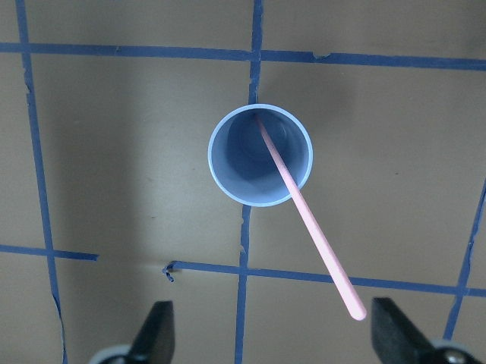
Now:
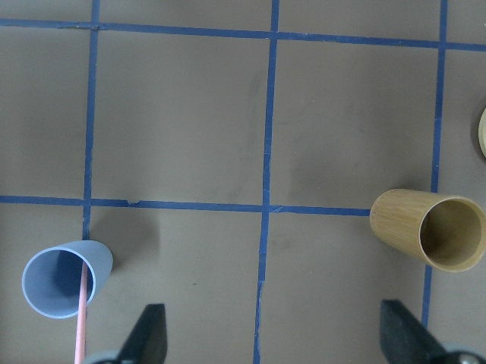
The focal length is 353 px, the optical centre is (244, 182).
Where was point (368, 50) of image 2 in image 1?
out of view
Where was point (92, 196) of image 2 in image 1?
[263, 47]
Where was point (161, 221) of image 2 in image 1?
[360, 82]
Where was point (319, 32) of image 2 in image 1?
out of view
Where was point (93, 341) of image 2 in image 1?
[258, 239]
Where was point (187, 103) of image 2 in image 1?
out of view
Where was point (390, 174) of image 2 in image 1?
out of view
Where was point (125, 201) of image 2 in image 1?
[310, 53]
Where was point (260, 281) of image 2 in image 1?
out of view
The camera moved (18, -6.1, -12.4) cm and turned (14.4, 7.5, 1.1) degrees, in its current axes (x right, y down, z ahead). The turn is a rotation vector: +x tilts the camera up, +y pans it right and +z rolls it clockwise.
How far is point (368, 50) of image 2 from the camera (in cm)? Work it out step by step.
Same point in image 1: out of view, so can't triangulate
Depth by eye ≈ 49.2 cm
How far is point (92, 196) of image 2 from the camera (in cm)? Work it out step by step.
Same point in image 1: (263, 47)
Lens distortion: small
Corrected for the turn = (263, 47) rotated by (-14.4, -7.5, -1.1) degrees = (215, 142)
Disparity in x = 215 - 92 = 123 px
Pixels from centre = 215 - 244 = -29 px
Depth = (focal length · move right - pixels from centre · move ahead) / disparity = (353 · 18 - (-29) · (-12.4)) / 123 = (6354 - 359.6) / 123 = 5994.4 / 123 = 48.7 cm
